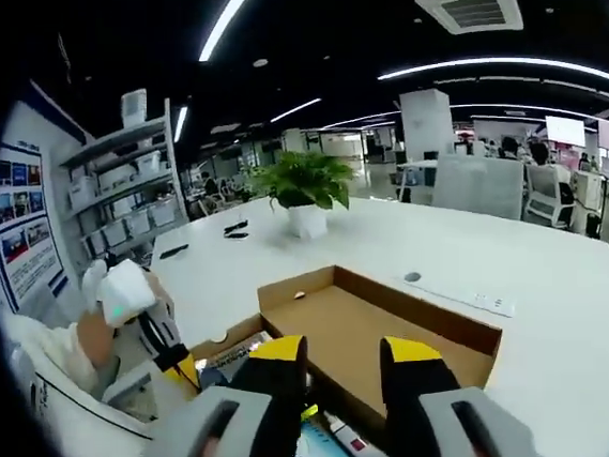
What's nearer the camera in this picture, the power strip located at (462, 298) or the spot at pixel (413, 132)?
The power strip located at (462, 298) is closer.
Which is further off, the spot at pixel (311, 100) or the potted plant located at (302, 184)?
The spot at pixel (311, 100).
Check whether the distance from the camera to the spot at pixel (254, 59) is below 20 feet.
Yes
